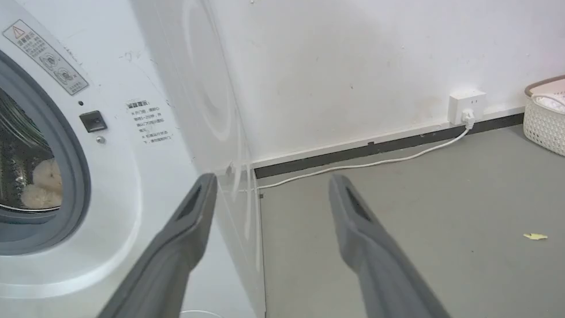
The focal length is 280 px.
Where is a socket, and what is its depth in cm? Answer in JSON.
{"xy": [466, 104], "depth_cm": 83.9}
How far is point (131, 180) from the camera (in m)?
0.347
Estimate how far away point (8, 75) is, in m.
0.276
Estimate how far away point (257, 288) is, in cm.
52.9
